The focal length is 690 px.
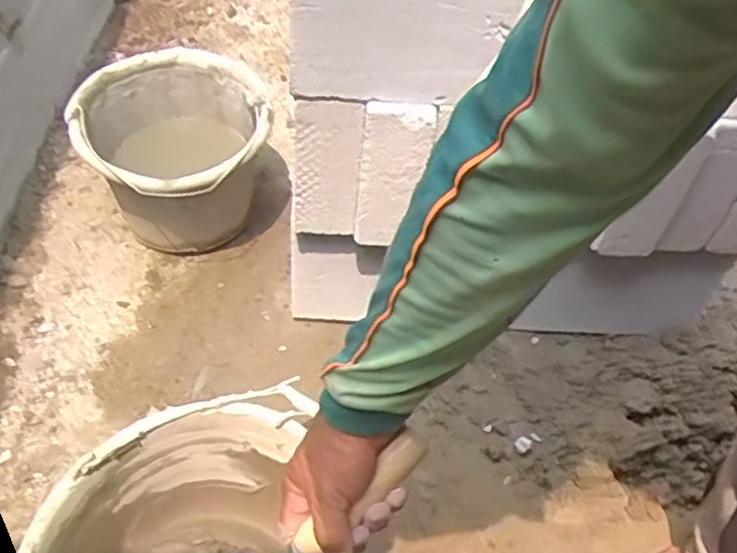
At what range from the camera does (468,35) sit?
647mm

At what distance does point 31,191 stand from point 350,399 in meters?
0.858

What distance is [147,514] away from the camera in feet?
2.353

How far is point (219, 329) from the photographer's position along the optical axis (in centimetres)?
98.8

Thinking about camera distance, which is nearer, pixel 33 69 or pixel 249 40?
pixel 33 69

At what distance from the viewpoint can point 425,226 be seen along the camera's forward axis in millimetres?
383

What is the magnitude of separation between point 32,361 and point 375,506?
64.2 cm

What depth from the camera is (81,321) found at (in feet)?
3.243

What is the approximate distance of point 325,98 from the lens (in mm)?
691

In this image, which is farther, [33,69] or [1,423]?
[33,69]

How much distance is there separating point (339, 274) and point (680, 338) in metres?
0.516

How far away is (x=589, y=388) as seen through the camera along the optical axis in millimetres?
925

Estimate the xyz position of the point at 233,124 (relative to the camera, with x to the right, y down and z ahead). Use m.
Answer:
(-0.216, -0.243, 1.093)

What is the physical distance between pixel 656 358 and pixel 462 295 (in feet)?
2.117

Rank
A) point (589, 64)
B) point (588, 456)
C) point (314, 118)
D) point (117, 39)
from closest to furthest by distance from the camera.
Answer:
point (589, 64) → point (314, 118) → point (588, 456) → point (117, 39)

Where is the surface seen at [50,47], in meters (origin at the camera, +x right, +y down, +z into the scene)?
(-0.549, -0.397, 1.185)

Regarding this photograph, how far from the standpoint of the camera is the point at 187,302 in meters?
1.020

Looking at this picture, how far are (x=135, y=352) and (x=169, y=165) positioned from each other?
11.86 inches

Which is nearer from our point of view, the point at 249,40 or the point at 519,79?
the point at 519,79

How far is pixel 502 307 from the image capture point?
0.409 meters

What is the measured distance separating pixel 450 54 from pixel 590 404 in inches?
19.40

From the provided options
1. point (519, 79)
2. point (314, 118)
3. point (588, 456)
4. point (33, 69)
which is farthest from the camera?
point (33, 69)

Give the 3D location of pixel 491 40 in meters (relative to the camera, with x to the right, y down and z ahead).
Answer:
(0.117, -0.224, 0.652)
